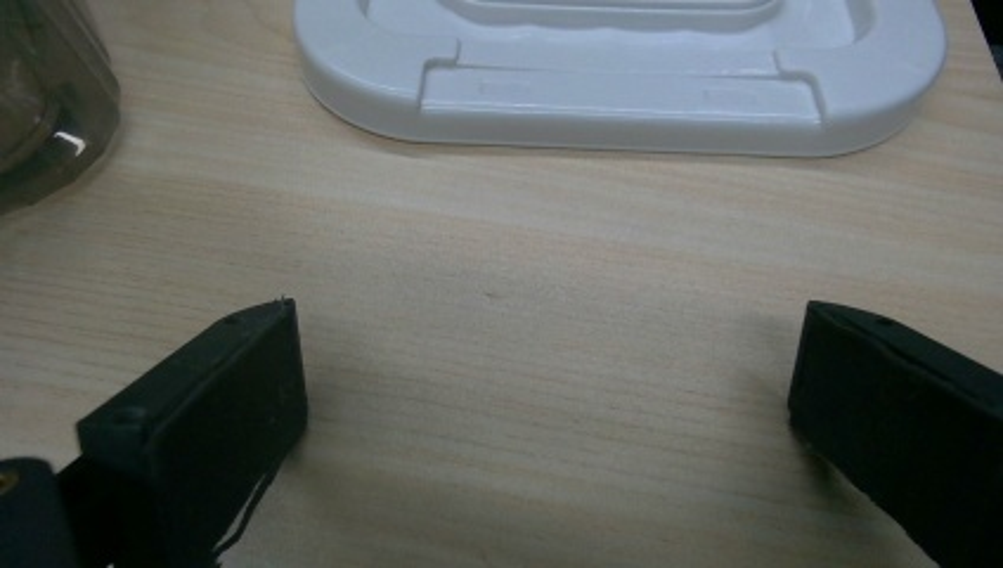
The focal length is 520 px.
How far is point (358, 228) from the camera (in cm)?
11.7
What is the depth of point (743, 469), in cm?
9.3
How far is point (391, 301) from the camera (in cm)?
10.8
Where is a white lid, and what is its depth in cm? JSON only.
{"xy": [779, 76], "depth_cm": 12.4}
